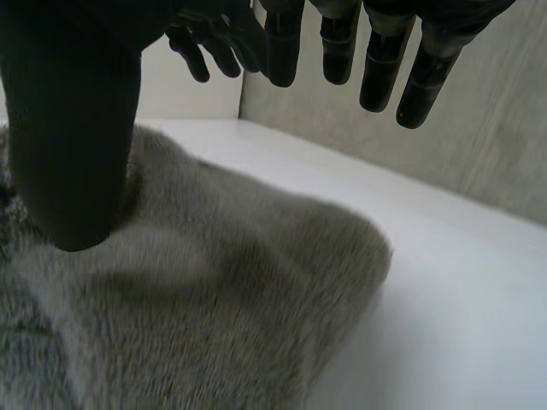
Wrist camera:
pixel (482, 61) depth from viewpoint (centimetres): 50
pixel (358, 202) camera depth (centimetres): 46
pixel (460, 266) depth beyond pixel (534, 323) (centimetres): 7
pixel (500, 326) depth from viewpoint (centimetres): 25
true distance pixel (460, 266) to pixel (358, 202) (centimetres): 16
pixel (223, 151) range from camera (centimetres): 59
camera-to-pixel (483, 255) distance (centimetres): 36
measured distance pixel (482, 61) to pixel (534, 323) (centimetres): 40
